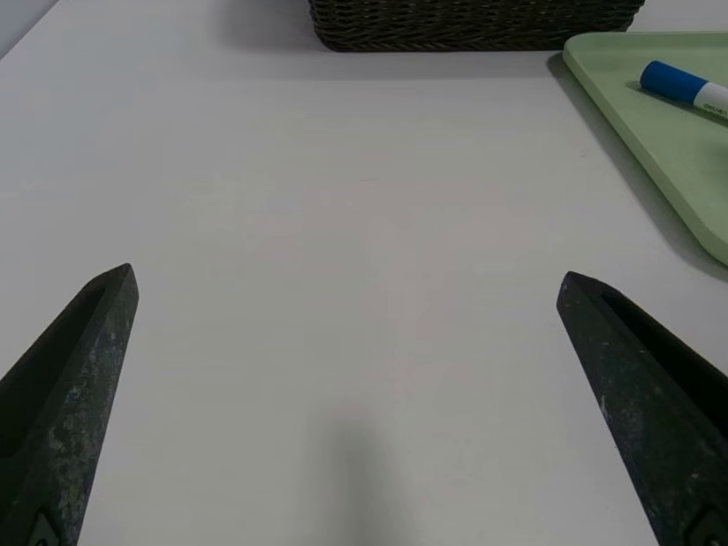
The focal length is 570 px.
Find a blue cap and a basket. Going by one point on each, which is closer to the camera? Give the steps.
Blue cap: pixel (666, 79), depth ≈ 35.7 cm
Basket: pixel (371, 13), depth ≈ 40.7 cm
Depths: 35.7 < 40.7
Closer: blue cap
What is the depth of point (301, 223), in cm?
28.2
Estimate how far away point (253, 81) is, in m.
0.398
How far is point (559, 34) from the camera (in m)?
0.422
